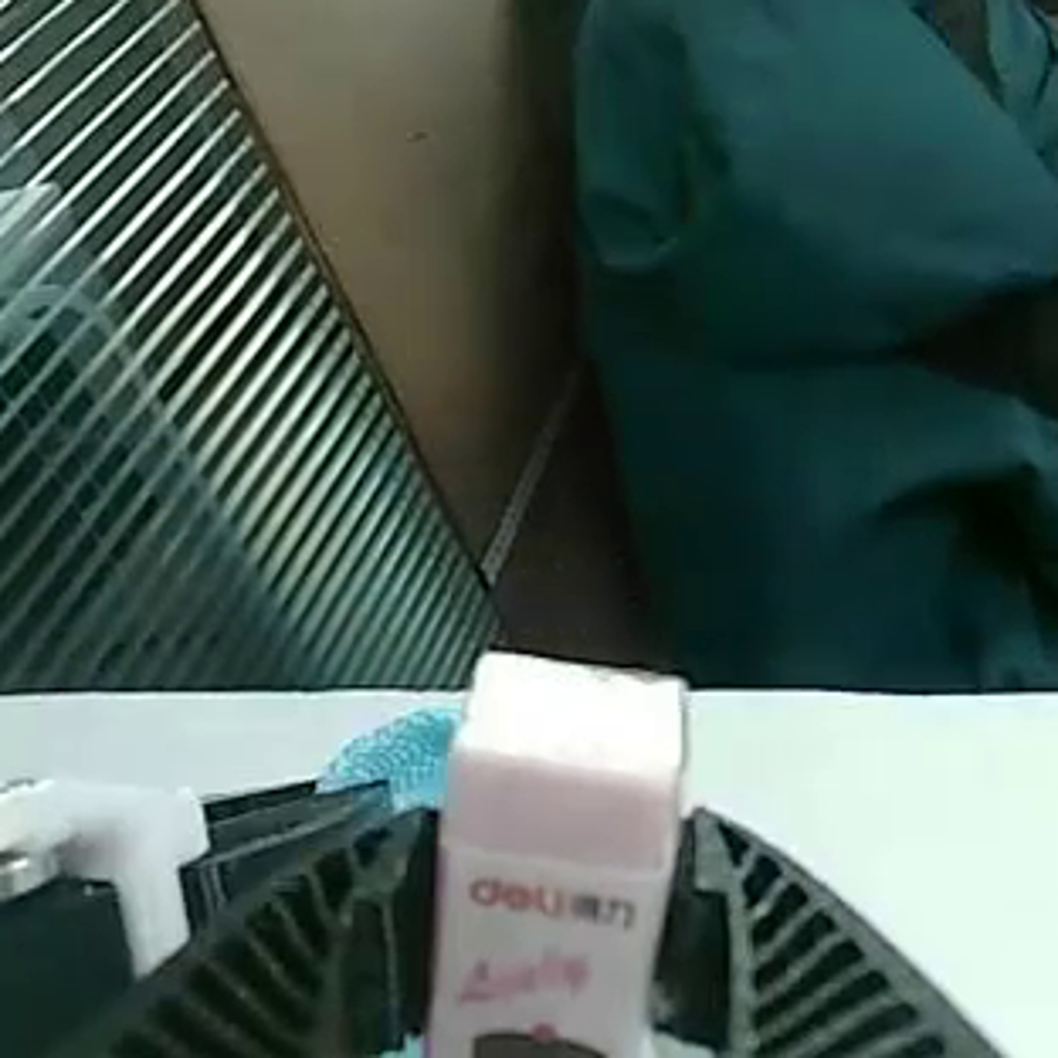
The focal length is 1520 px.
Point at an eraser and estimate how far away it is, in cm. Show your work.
Location: (564, 757)
Edge pixels: (436, 1002), (641, 1031)
Size in the image = sqrt((641 - 436)**2 + (1031 - 1002)**2) = 207 px
Physical size ~ 1.8 cm
Distance = focal length * physical size / size in the image = 1520 * 1.8 / 207 = 13.2 cm
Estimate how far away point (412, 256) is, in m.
1.164
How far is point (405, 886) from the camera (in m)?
0.125
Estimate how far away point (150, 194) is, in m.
0.929
